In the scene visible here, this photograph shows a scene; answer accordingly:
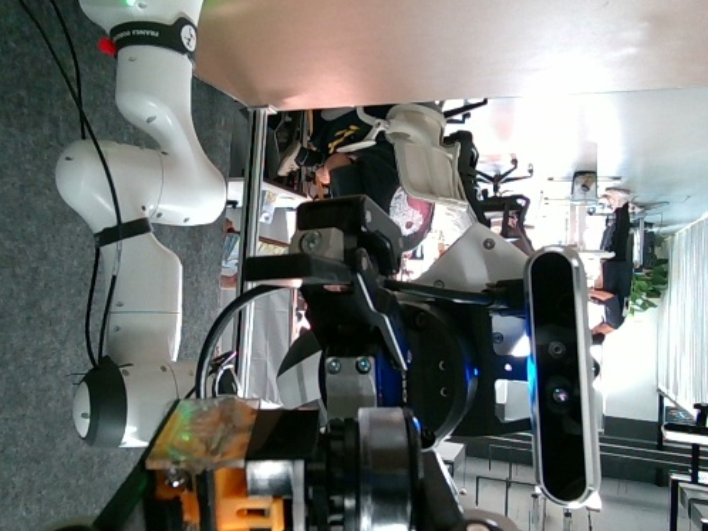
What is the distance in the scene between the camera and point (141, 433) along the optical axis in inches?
24.35

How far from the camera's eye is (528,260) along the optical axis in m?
0.252

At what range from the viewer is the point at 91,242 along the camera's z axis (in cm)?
105.4

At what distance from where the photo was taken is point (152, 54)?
0.801m

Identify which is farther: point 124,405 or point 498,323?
point 124,405

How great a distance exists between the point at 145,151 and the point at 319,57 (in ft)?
1.913

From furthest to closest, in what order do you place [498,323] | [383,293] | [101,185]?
[101,185] → [498,323] → [383,293]

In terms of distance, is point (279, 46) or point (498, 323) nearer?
point (498, 323)

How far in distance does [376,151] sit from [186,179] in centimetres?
189.9

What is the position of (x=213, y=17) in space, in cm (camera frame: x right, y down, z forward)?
(-27.0, -47.8, 104.4)

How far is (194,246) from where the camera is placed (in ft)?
4.722

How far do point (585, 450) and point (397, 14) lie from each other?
949mm

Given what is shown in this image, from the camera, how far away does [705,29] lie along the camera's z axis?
103.8cm

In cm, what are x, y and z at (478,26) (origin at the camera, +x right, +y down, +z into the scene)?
(23.5, -45.4, 105.2)

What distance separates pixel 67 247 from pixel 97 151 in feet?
1.350

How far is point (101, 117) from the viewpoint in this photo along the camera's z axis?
1064 mm

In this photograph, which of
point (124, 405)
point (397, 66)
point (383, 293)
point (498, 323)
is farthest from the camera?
point (397, 66)

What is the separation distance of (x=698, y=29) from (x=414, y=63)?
21.14 inches

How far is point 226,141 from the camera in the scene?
1547mm

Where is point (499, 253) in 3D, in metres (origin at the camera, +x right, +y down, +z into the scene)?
(0.076, -0.006, 0.293)

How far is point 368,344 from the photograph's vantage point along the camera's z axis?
249 mm

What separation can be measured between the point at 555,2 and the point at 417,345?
89.7 centimetres

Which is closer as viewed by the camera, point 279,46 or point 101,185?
point 101,185
